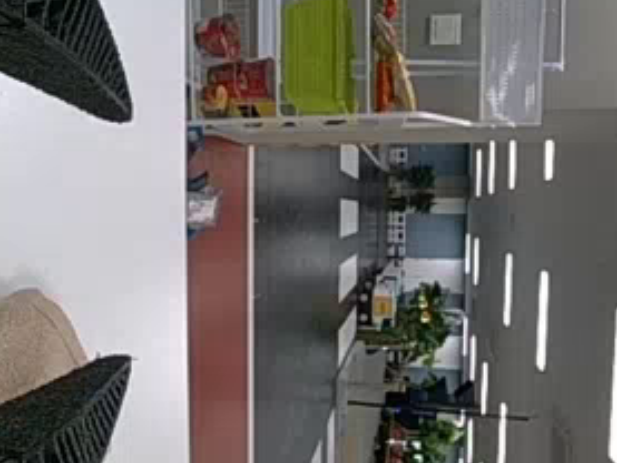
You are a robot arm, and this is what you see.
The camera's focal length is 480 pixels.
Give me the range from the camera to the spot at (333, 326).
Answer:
about 6.17 m
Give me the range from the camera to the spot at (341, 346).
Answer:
about 7.00 m
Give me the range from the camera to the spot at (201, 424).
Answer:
about 2.48 m
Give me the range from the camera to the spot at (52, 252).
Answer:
about 0.36 m
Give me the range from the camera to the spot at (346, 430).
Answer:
about 6.86 m
